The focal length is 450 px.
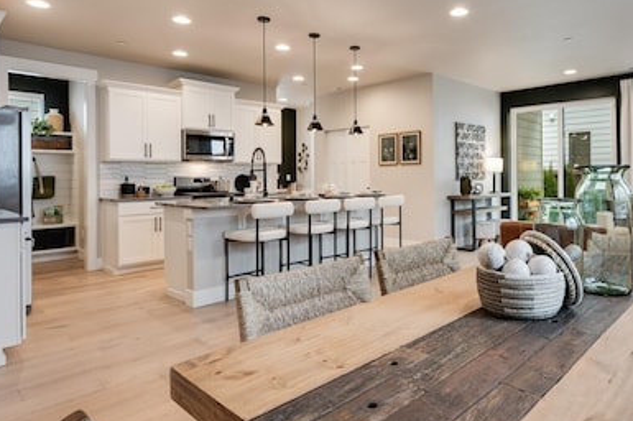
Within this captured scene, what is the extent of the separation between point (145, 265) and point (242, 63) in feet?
9.53

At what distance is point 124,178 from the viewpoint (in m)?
6.31

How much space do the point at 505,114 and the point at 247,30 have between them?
520 cm

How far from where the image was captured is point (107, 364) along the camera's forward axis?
3027 millimetres

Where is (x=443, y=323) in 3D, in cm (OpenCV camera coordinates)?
(35, 30, 118)

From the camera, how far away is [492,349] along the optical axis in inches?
39.2

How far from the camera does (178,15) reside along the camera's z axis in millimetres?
4308

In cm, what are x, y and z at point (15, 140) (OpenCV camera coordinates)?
(-250, -61, 413)

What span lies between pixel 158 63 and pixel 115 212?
2086 millimetres

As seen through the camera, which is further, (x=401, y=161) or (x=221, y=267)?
(x=401, y=161)

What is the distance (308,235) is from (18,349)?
7.96 ft

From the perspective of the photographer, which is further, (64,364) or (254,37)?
(254,37)

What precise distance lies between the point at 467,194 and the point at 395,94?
6.37 ft

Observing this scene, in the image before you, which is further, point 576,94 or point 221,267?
point 576,94

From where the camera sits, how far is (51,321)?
13.1 ft

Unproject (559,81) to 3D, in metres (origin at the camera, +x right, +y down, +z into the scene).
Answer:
(4.01, -2.12, 6.76)

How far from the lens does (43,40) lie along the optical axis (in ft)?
17.5

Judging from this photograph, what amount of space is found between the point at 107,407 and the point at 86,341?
1.15 meters

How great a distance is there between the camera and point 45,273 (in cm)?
609

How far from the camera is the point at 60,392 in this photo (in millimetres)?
2686

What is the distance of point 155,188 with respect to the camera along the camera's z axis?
6.42 metres

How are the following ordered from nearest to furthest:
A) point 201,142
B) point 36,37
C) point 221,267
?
point 221,267 → point 36,37 → point 201,142

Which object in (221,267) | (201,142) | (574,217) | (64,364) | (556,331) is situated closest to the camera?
(556,331)
